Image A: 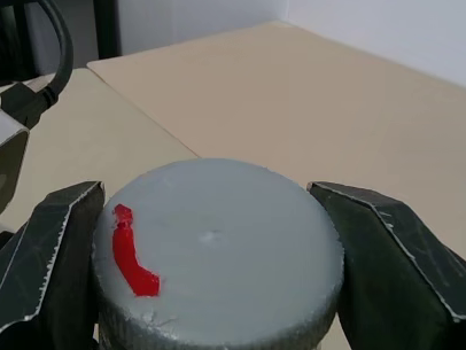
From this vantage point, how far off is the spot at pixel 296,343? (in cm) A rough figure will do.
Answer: 7cm
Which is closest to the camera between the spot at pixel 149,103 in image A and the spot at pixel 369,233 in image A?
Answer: The spot at pixel 369,233 in image A
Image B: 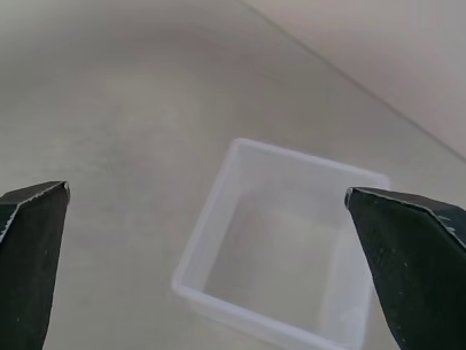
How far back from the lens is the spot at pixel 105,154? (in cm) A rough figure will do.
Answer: 30cm
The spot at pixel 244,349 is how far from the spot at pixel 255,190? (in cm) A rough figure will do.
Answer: 10cm
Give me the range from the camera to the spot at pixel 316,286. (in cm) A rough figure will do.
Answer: 26cm
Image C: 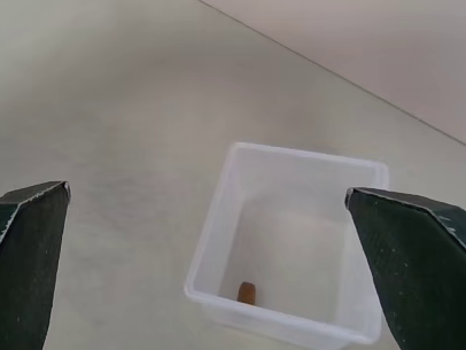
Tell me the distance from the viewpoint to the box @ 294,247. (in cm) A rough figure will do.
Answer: 28cm
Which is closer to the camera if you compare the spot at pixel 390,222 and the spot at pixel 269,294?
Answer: The spot at pixel 390,222
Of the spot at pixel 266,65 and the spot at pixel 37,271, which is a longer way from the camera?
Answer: The spot at pixel 266,65
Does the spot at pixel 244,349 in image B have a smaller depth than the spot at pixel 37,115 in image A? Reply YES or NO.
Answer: NO
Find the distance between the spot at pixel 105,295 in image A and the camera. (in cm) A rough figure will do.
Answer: 7cm
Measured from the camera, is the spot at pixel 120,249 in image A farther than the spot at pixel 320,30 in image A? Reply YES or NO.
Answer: NO
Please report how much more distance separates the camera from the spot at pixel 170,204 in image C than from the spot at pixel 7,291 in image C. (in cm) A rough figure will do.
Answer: 23cm
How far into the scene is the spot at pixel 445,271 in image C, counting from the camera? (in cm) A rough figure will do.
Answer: 8cm
